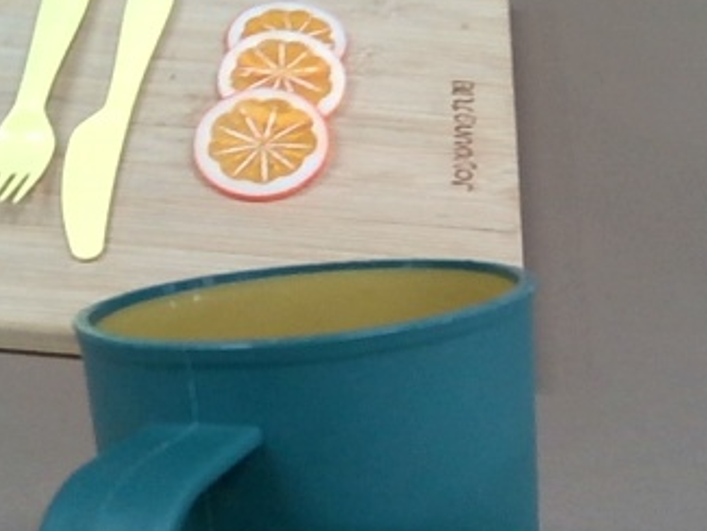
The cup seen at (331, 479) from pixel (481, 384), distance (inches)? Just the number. 1.0
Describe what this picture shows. A teal mug with a yellow inside stands in front of a light wooden board that holds a yellow fork, a yellow knife and three overlapping orange slices.
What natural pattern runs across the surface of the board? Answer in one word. Woodgrain
